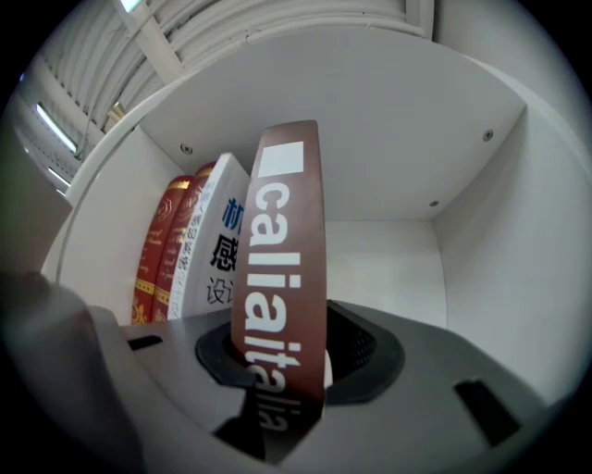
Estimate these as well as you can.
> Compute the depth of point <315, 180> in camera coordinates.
approx. 71 millimeters
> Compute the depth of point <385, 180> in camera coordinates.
approx. 136 millimeters
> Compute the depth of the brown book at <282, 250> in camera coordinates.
approx. 62 millimeters
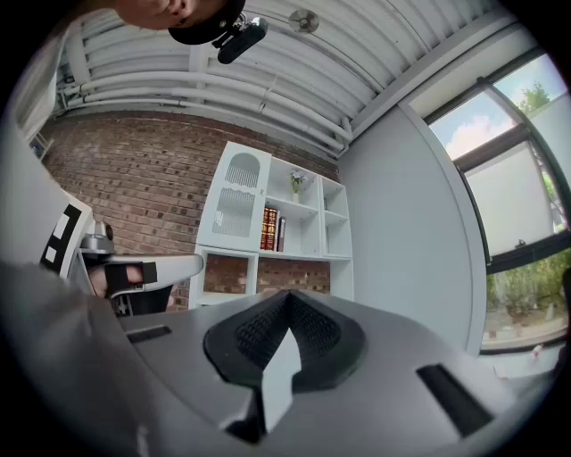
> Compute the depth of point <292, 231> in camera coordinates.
approx. 1044 millimeters
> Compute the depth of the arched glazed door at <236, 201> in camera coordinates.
approx. 674 millimeters
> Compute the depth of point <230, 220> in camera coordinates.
approx. 635 millimeters
